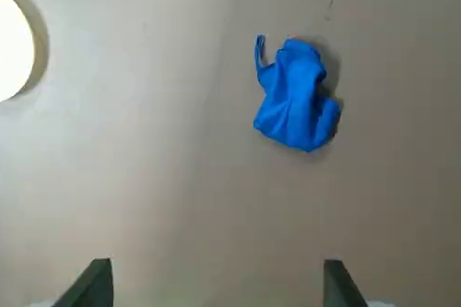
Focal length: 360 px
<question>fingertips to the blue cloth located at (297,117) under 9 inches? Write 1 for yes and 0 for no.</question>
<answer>0</answer>
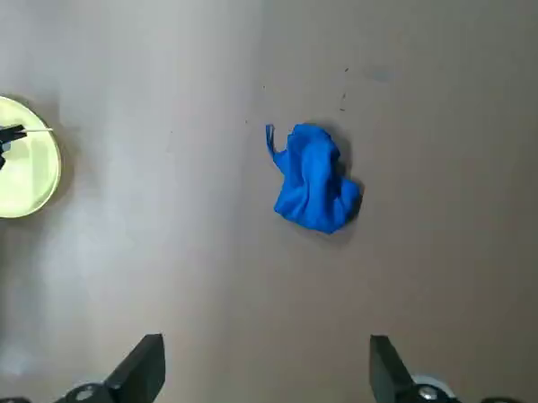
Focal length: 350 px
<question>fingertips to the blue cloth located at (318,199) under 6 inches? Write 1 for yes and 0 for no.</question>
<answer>0</answer>
